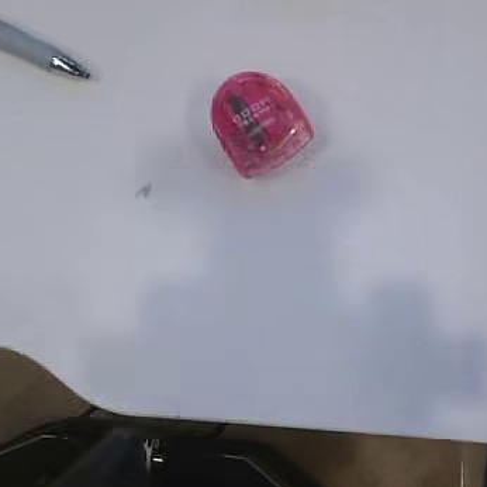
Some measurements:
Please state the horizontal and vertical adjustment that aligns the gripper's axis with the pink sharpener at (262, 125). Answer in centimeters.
The gripper should go 1.6cm to the left and 2.0cm up.
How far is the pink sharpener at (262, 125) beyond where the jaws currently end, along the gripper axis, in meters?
Estimated 0.192m.
